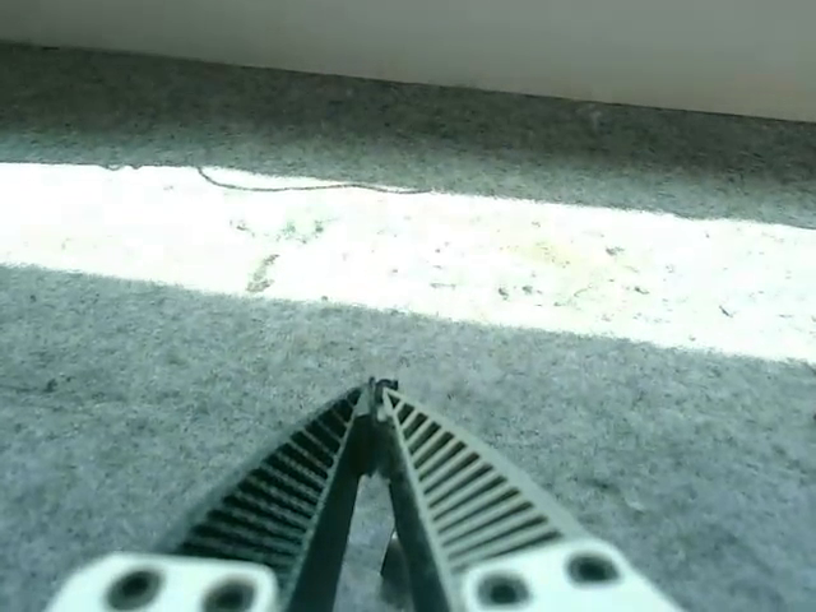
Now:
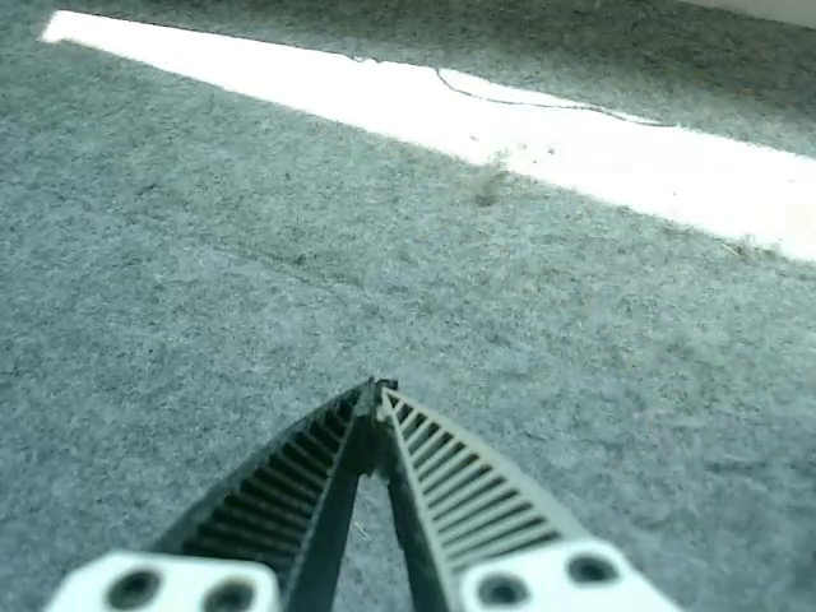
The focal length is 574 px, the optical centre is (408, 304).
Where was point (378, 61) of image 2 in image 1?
[135, 167]
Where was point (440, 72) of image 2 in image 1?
[202, 169]
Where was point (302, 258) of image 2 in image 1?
[53, 384]
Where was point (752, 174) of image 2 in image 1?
[502, 222]
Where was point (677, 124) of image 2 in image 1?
[432, 189]
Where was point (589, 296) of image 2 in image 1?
[369, 361]
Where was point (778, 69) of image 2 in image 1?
[512, 130]
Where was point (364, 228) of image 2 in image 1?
[125, 339]
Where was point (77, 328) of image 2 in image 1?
out of view
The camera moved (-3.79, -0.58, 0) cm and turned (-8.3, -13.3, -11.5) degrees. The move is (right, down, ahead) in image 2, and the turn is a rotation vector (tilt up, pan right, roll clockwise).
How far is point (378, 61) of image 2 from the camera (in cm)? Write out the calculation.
Match in image 1: (135, 167)
Lens distortion: small
With the camera's turn undone = (135, 167) rotated by (8.3, 13.3, 11.5) degrees = (314, 51)
Disparity in x = 314 - 378 = -64 px
Pixels from centre = 314 - 408 = -94 px
Depth = (focal length * move right - pixels from centre * move ahead) / disparity = (574 * (-3.79) - (-94) * 0) / (-64) = (-2175.46 - 0) / (-64) = -2175.46 / (-64) = 34.0 cm
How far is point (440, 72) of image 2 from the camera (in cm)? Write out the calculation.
Match in image 1: (202, 169)
Lens distortion: small
With the camera's turn undone = (202, 169) rotated by (8.3, 13.3, 11.5) degrees = (375, 61)
Disparity in x = 375 - 440 = -65 px
Pixels from centre = 375 - 408 = -33 px
Depth = (focal length * move right - pixels from centre * move ahead) / disparity = (574 * (-3.79) - (-33) * 0) / (-65) = (-2175.46 - 0) / (-65) = -2175.46 / (-65) = 33.5 cm
